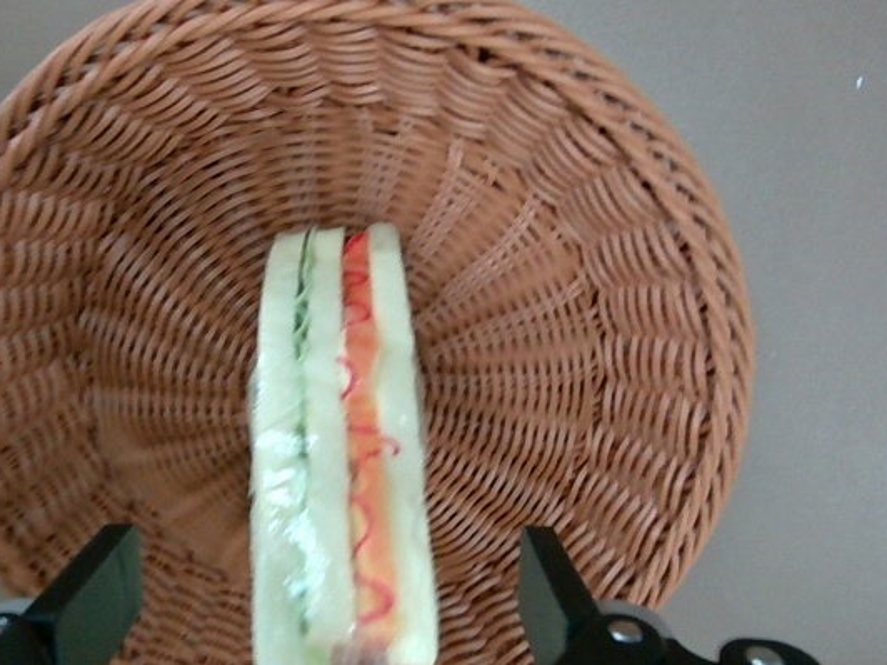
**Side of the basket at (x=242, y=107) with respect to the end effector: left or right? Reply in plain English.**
Compared with the jaws, the basket is off to the left.

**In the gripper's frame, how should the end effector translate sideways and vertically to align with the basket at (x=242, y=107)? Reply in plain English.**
Aligning the claw with the basket at (x=242, y=107) in the tool frame takes 3.9 centimeters left and 12.0 centimeters up.

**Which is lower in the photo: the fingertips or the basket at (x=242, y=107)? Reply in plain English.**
In the photo, the fingertips appear lower than the basket at (x=242, y=107).

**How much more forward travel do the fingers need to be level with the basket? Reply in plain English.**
To be level with the basket, the gripper must still advance 9.4 centimeters.

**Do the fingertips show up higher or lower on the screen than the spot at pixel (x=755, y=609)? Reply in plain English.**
The fingertips are higher in the picture.

